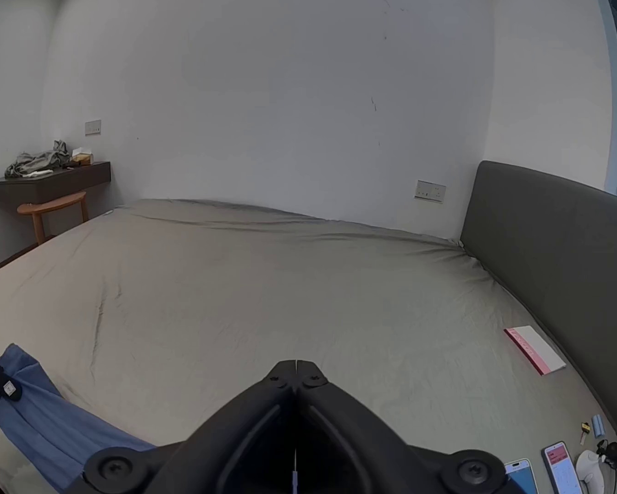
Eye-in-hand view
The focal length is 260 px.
What distance is pixel <474, 180> from the camera at? Answer in a sentence. -> In camera coordinates, pixel <474, 180> has a depth of 1274mm.
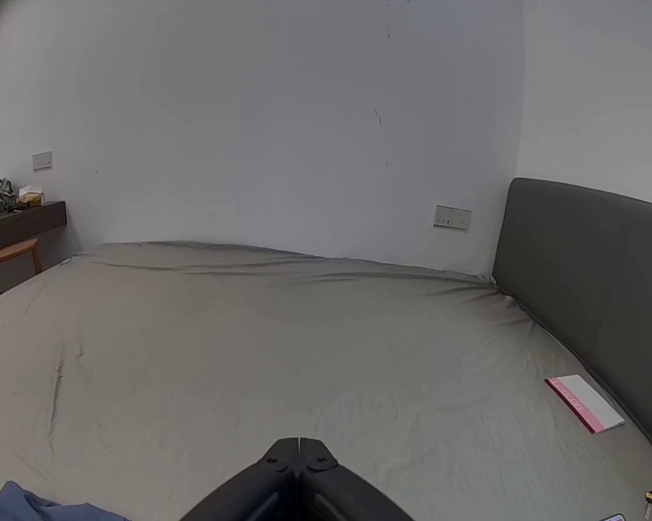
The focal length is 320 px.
What distance is pixel <395, 66> from the camera at? Answer in a sentence. -> In camera coordinates, pixel <395, 66> has a depth of 1231mm.
